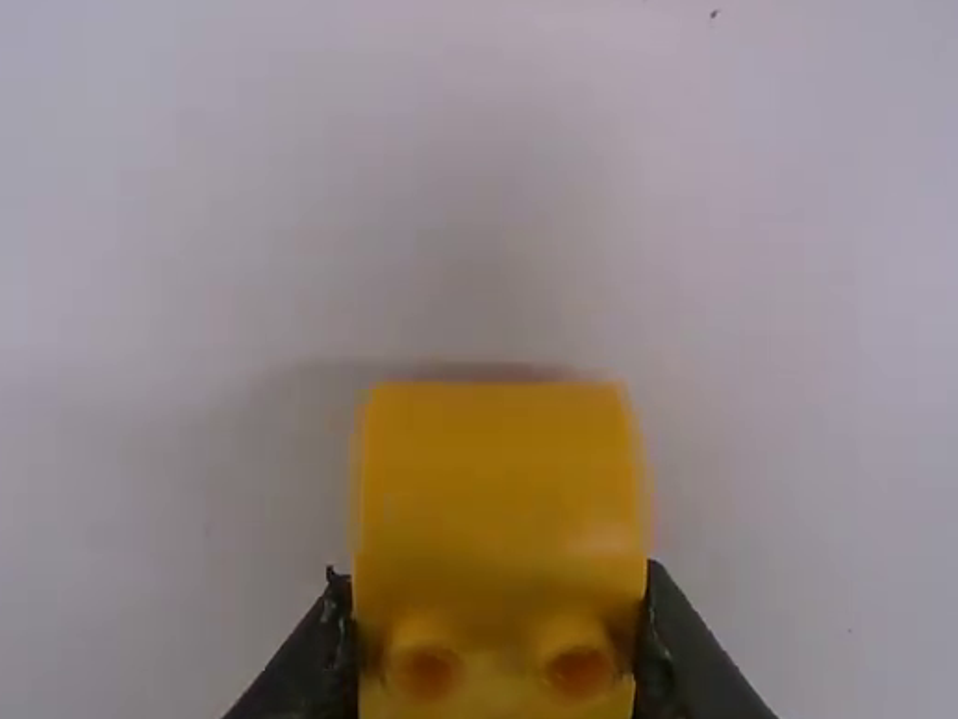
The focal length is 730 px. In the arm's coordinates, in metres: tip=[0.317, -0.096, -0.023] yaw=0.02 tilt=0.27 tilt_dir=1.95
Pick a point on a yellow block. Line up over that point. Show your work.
Yellow block: pixel (499, 484)
Going straight down, the gripper lands at: (462, 614)
Gap right in the picture ≈ 0.005 m
Gap up in the picture ≈ 0.023 m
Picture right, in the arm's axes = (cos(yaw), sin(yaw)) = (cos(0.02), sin(0.02)) = (1.000, 0.020)
Picture up, in the arm's axes = (-sin(yaw), cos(yaw)) = (-0.020, 1.000)
Move = gap right * picture right + gap up * picture up = 0.005 * (1.000, 0.020) + 0.023 * (-0.020, 1.000) = (0.005, 0.023) m
Target = tip + move = (0.317, -0.096) + (0.005, 0.023) = (0.322, -0.073) m
Distance to move = sqrt(0.005^2 + 0.023^2) = 0.024 m
Lined up to begin with (within 0.02 m)? 0.024 >= 0.02, so no
